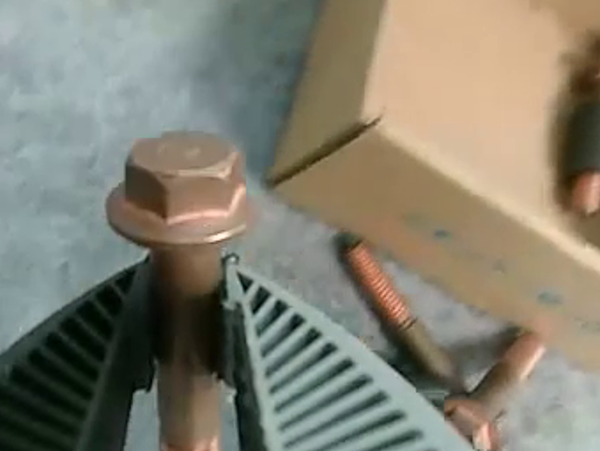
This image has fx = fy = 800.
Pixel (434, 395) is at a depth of 0.243 m.
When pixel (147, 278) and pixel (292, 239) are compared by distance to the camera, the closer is pixel (147, 278).
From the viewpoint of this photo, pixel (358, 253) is 0.254 m away.
